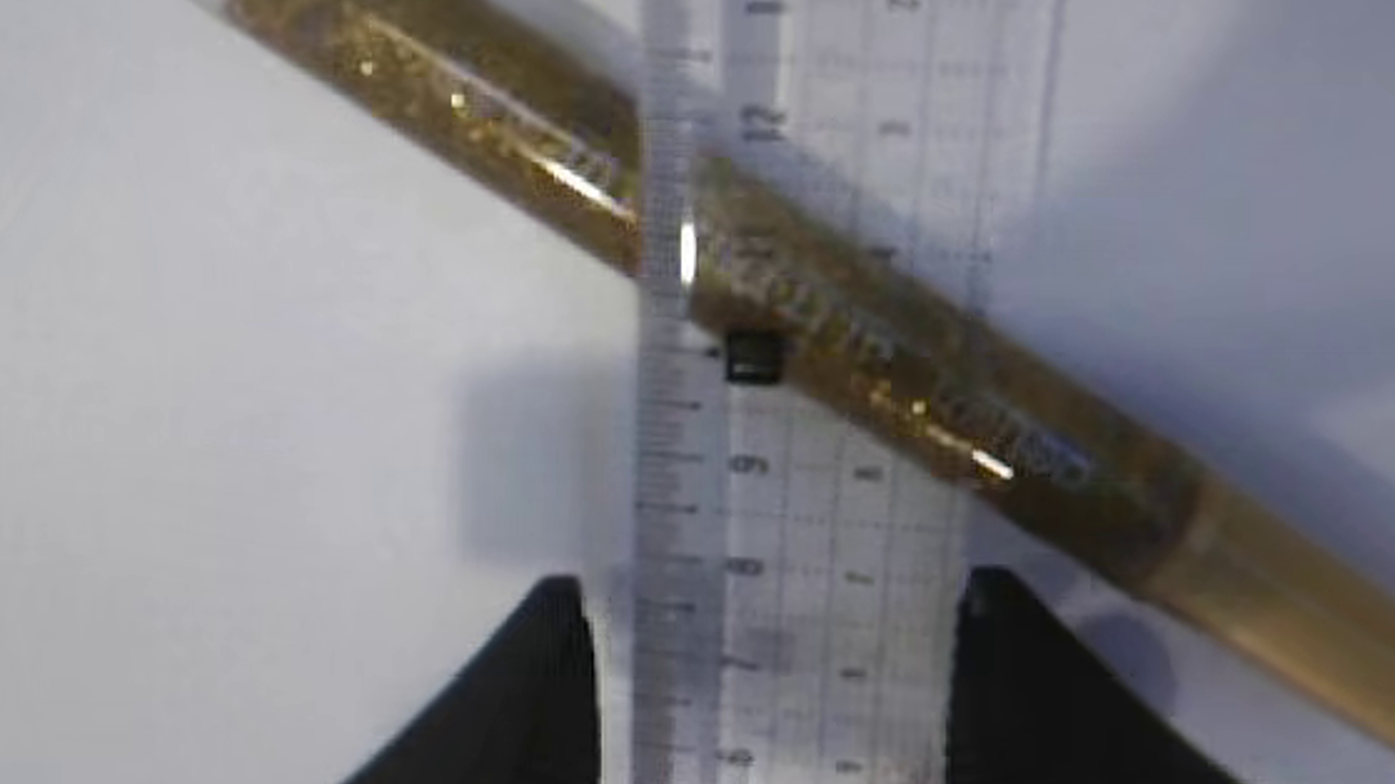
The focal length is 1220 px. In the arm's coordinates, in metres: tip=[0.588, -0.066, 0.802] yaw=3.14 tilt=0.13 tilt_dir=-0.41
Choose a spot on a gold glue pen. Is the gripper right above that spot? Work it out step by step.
Gold glue pen: at (822, 333)
Going straight down, the gripper lands at: (765, 607)
Gap right in the picture ≈ 0.005 m
Gap up in the picture ≈ 0.029 m
Picture right, in the arm's axes = (cos(yaw), sin(yaw)) = (cos(3.14), sin(3.14)) = (-1.000, 0.002)
Picture up, in the arm's axes = (-sin(yaw), cos(yaw)) = (-0.002, -1.000)
Move = gap right · picture right + gap up · picture up = 0.005 · (-1.000, 0.002) + 0.029 · (-0.002, -1.000) = (-0.005, -0.029) m
Target = tip + move = (0.588, -0.066) + (-0.005, -0.029) = (0.583, -0.095) m
Distance to move = √((-0.005)² + (-0.029)²) = 0.029 m
Lined up (within 0.02 m)? 0.029 ≥ 0.02, so no
